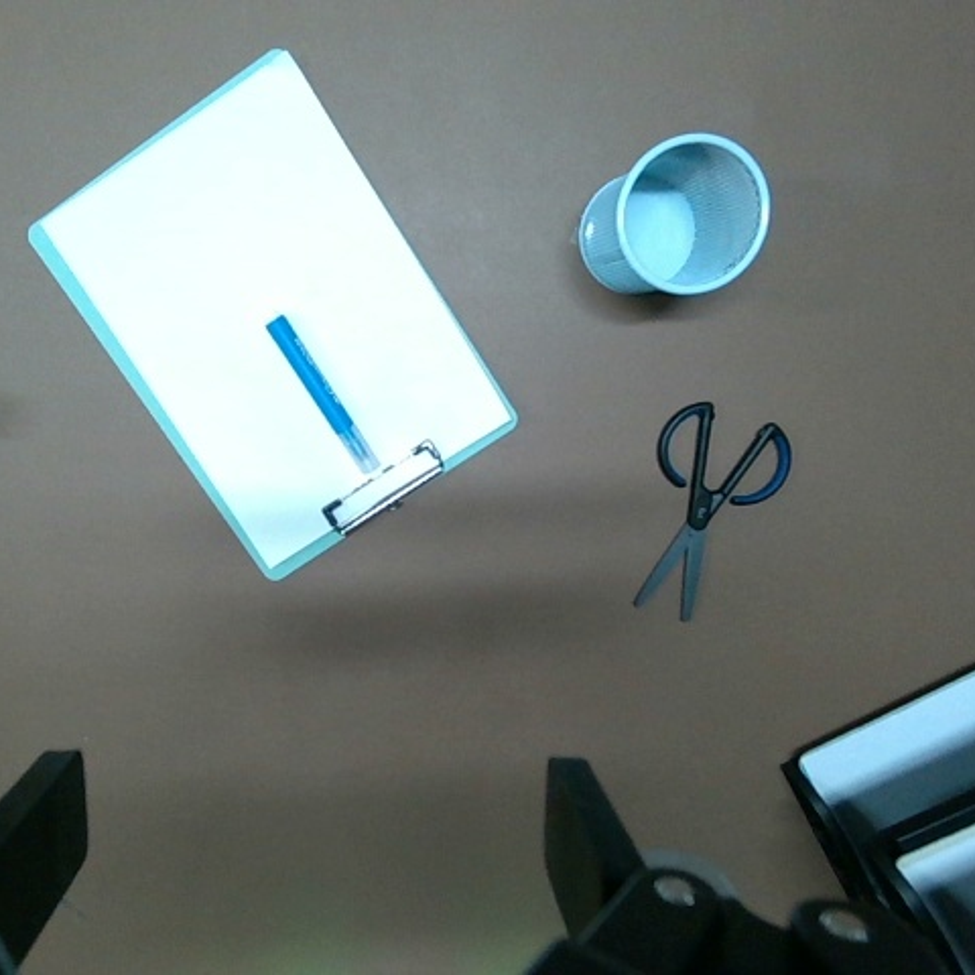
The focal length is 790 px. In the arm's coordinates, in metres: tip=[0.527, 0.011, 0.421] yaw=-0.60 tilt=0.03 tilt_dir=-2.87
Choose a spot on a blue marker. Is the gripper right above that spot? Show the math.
Blue marker: at (281, 330)
Going straight down, the gripper lands at: (366, 492)
Gap right in the picture ≈ -0.058 m
Gap up in the picture ≈ 0.117 m
Picture right, in the arm's axes = (cos(yaw), sin(yaw)) = (cos(-0.60), sin(-0.60)) = (0.825, -0.565)
Picture up, in the arm's axes = (-sin(yaw), cos(yaw)) = (0.565, 0.825)
Move = gap right · picture right + gap up · picture up = -0.058 · (0.825, -0.565) + 0.117 · (0.565, 0.825) = (0.018, 0.129) m
New position = tip + move = (0.527, 0.011) + (0.018, 0.129) = (0.545, 0.140) m
Distance to move = √(0.018² + 0.129²) = 0.130 m
Lined up (within 0.02 m)? 0.130 ≥ 0.02, so no
